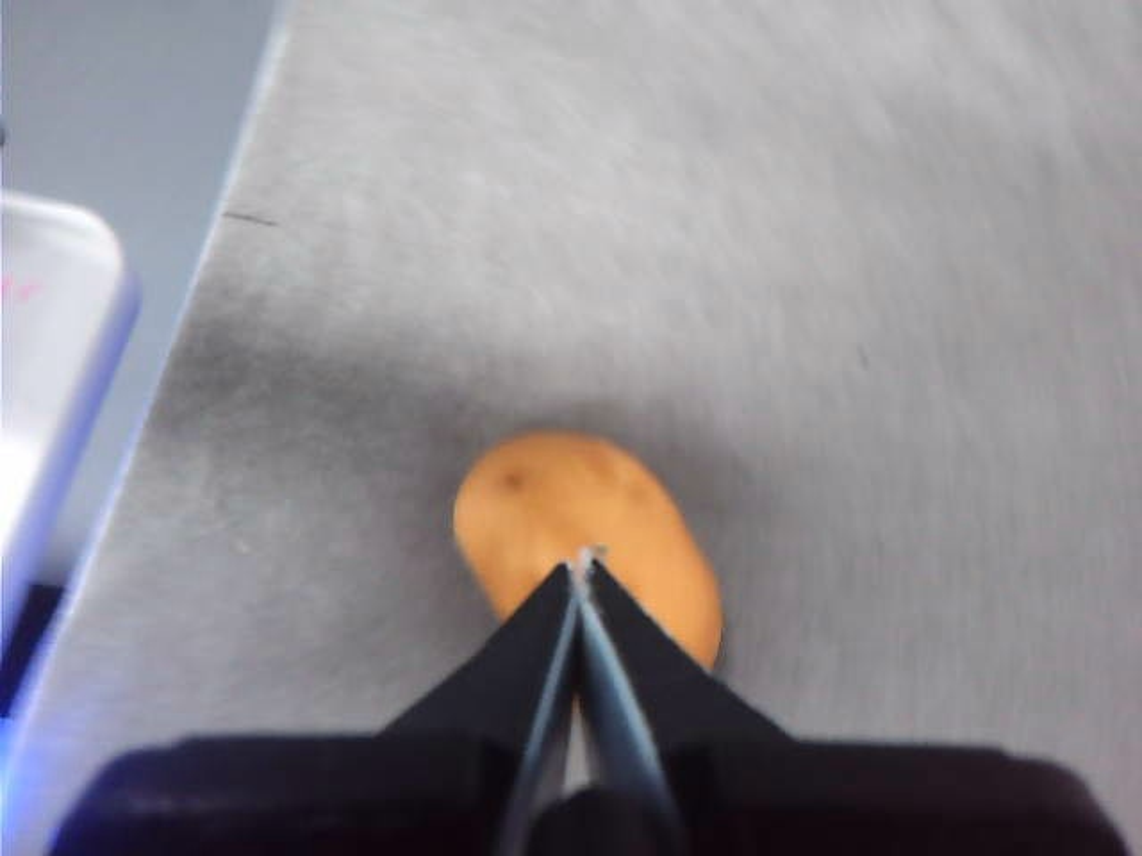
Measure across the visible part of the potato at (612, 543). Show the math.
Actual size ≈ 7.5 cm
Endpoints: (454, 507), (708, 565)
Size in the image = √((708 - 454)² + (565 - 507)²) = 261 px
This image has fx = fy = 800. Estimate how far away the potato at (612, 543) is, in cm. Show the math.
Depth = focal length × actual size / size in the image = 800 × 7.5 / 261 = 23.0 cm
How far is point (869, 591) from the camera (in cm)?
27.7
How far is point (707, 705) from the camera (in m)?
0.086
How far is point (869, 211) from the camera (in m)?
0.334
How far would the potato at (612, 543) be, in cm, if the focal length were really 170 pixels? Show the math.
Depth = focal length × actual size / size in the image = 170 × 7.5 / 261 = 4.9 cm
